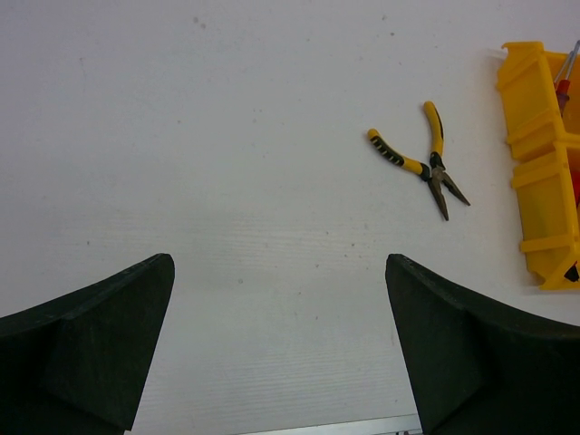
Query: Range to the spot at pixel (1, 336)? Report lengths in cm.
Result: 6.5
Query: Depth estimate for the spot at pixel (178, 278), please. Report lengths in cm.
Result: 35.4
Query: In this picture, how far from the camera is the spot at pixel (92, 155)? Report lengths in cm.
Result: 36.0
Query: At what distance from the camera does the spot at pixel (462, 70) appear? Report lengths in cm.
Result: 51.2
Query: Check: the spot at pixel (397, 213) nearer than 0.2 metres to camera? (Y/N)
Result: N.
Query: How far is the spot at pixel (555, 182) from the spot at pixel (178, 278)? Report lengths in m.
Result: 0.448
